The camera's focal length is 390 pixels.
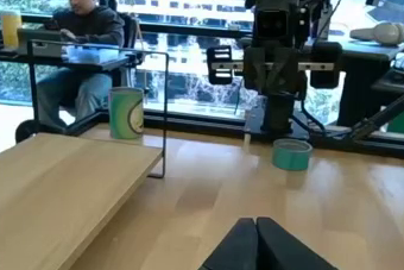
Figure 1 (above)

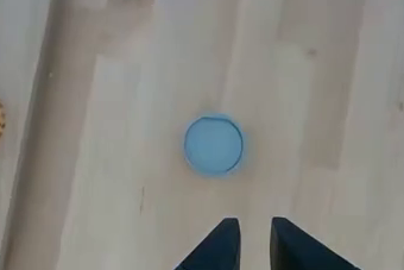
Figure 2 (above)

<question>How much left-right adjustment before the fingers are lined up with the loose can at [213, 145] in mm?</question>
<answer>left: 14</answer>
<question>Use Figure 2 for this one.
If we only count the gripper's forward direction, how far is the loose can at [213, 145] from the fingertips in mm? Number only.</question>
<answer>281</answer>
